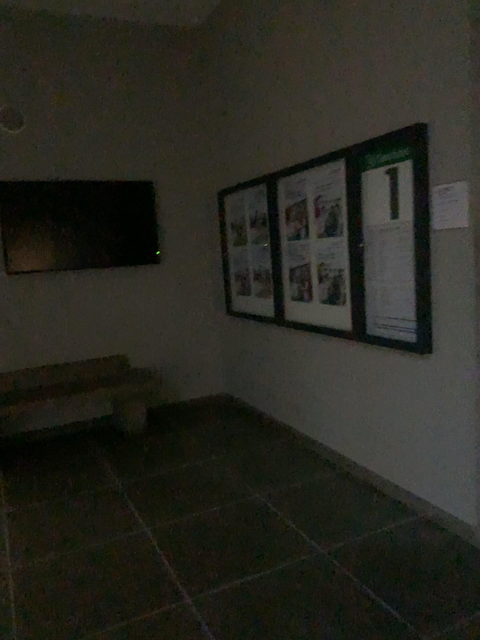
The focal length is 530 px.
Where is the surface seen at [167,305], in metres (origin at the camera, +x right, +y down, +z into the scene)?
(-0.66, -0.07, 4.93)

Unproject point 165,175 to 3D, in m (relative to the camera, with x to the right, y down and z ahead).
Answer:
(-0.67, -1.25, 4.81)

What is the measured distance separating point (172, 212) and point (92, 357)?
1493 mm

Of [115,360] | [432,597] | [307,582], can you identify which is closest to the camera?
[432,597]

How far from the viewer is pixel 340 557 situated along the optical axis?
2488mm

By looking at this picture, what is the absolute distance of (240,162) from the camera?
14.5 feet

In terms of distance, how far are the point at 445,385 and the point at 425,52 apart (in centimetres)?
159

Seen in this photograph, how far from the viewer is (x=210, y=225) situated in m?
4.95

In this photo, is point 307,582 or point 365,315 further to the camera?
point 365,315

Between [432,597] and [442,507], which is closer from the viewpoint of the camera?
[432,597]

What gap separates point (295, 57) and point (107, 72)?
1.85 m

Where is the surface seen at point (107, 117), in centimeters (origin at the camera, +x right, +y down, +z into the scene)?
(-112, -167, 454)

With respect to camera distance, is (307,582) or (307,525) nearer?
(307,582)

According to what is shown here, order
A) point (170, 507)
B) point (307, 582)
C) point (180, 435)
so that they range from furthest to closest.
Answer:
point (180, 435) > point (170, 507) > point (307, 582)

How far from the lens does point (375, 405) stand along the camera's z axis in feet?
10.3

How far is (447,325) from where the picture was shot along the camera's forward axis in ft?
8.41

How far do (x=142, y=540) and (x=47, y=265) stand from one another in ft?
8.21

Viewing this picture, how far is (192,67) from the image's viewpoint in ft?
15.8

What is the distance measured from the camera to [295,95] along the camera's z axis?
3.53m

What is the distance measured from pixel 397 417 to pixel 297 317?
1137 millimetres

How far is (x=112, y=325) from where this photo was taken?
4.72 metres

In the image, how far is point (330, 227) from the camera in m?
3.34

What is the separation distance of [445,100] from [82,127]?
10.2 ft
